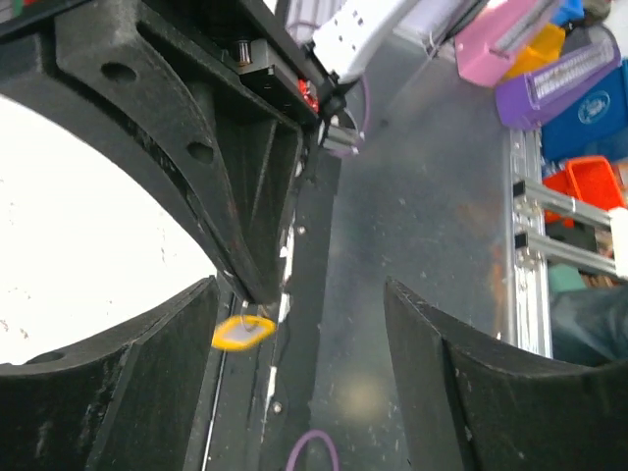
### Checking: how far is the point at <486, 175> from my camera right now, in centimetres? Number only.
75.1

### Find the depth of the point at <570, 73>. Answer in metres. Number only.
0.704

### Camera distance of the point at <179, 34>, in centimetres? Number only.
10.0

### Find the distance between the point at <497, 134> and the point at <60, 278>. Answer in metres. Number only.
0.804

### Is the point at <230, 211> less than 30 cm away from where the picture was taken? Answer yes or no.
Yes

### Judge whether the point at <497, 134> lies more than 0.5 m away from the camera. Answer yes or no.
Yes

